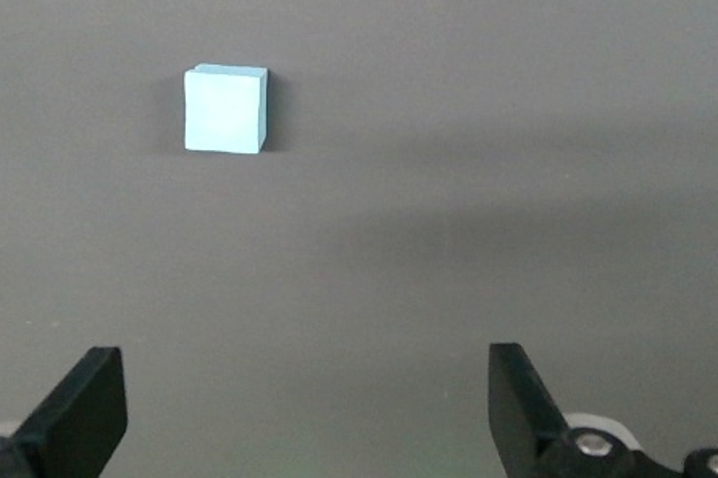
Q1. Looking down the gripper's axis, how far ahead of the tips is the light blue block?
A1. Roughly 32.1 centimeters.

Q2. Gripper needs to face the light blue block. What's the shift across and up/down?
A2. It needs 8.6 centimeters left and 7.6 centimeters up.

